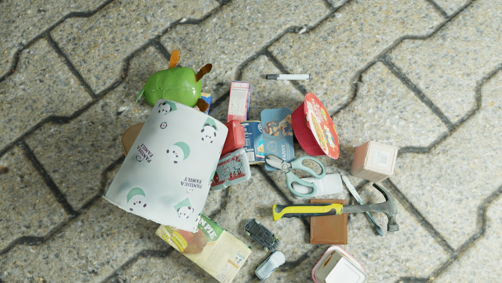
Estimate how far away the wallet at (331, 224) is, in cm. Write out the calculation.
Opposite edges: (328, 199), (328, 244)
Real size ≈ 12.3 cm
Size in the image = 244 - 199 = 45 px
Focal length ≈ 360 px
Depth = focal length × real size / size in the image = 360 × 12.3 / 45 = 98.4 cm
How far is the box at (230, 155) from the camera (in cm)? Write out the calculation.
Opposite edges: (236, 119), (220, 189)
Real size ≈ 18.9 cm
Size in the image = √((236 - 220)² + (189 - 119)²) = 72 px
Depth = focal length × real size / size in the image = 360 × 18.9 / 72 = 94.5 cm
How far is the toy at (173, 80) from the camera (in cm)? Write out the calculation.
Opposite edges: (136, 97), (209, 105)
Real size ≈ 20.6 cm
Size in the image = √((209 - 136)² + (105 - 97)²) = 73 px
Depth = focal length × real size / size in the image = 360 × 20.6 / 73 = 101.6 cm
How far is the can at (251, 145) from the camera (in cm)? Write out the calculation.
Opposite edges: (250, 120), (255, 163)
Real size ≈ 11.6 cm
Size in the image = √((255 - 250)² + (163 - 120)²) = 43 px
Depth = focal length × real size / size in the image = 360 × 11.6 / 43 = 97.1 cm
